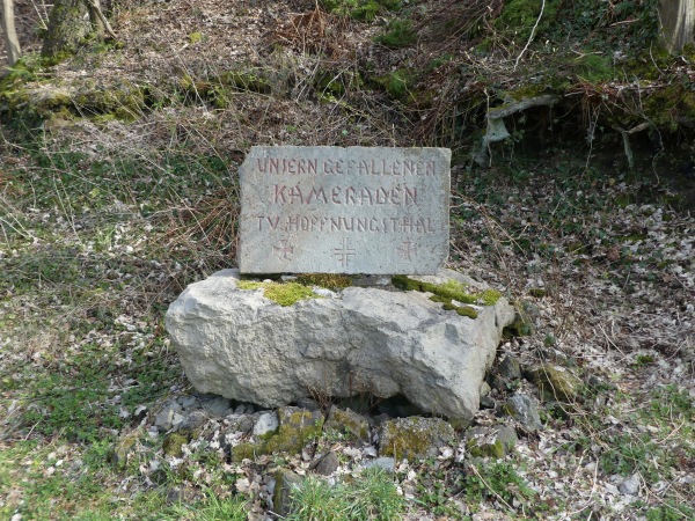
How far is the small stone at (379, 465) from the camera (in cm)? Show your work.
Endpoints: (364, 463), (395, 468)
True size ≈ 18.3 cm
Size in the image = sqrt((395 - 364)^2 + (468 - 463)^2) = 31 px
Focal length ≈ 600 px
Depth = focal length * true size / size in the image = 600 * 18.3 / 31 = 354.2 cm
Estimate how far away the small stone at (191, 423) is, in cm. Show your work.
Endpoints: (178, 432), (204, 412)
True size ≈ 21.8 cm
Size in the image = sqrt((204 - 178)^2 + (432 - 412)^2) = 33 px
Depth = focal length * true size / size in the image = 600 * 21.8 / 33 = 396.4 cm
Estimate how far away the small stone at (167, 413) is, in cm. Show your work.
Endpoints: (156, 427), (181, 406)
True size ≈ 22.0 cm
Size in the image = sqrt((181 - 156)^2 + (427 - 406)^2) = 33 px
Depth = focal length * true size / size in the image = 600 * 22.0 / 33 = 400.0 cm
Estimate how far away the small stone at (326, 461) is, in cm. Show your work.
Endpoints: (312, 472), (337, 455)
True size ≈ 17.5 cm
Size in the image = sqrt((337 - 312)^2 + (472 - 455)^2) = 30 px
Depth = focal length * true size / size in the image = 600 * 17.5 / 30 = 350.0 cm
